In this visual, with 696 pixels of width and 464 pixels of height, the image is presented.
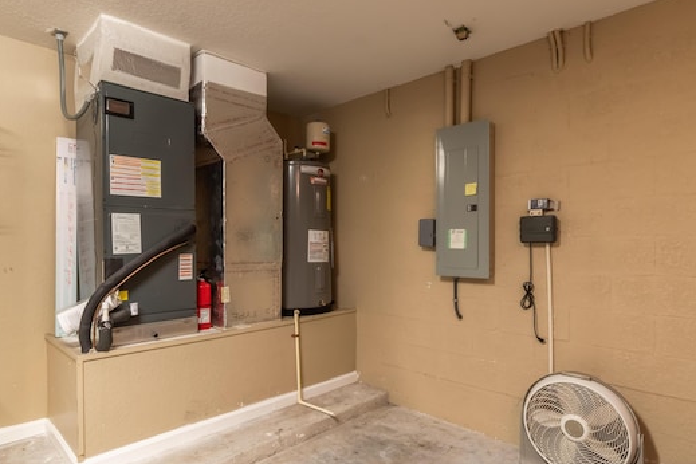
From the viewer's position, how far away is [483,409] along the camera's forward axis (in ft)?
9.03

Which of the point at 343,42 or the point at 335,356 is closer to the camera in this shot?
the point at 343,42

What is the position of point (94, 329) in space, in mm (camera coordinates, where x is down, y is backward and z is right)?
(521, -2151, -1360)

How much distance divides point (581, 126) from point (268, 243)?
2.10 metres

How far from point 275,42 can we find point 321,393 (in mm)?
2530

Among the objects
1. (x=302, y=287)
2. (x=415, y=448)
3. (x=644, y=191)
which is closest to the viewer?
(x=644, y=191)

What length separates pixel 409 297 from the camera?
317cm

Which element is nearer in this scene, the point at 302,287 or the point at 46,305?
the point at 46,305

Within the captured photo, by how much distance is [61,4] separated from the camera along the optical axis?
2033mm

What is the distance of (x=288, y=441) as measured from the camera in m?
2.53

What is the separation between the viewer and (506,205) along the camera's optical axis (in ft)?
8.78

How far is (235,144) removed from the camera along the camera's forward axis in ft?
8.96

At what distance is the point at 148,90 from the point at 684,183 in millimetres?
2920

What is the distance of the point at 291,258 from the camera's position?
3.13m

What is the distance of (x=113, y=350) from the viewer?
6.98 ft

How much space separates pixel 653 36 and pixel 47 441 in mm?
4077

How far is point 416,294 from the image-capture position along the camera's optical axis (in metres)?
3.13

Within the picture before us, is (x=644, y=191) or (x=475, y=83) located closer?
(x=644, y=191)

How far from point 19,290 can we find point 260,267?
1.45 metres

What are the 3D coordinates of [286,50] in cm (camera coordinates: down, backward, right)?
(-118, -263, -40)

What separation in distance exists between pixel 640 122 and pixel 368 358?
2.46 meters

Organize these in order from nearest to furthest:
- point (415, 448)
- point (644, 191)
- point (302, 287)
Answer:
point (644, 191), point (415, 448), point (302, 287)

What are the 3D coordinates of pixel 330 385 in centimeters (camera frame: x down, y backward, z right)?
(122, -326, -14)
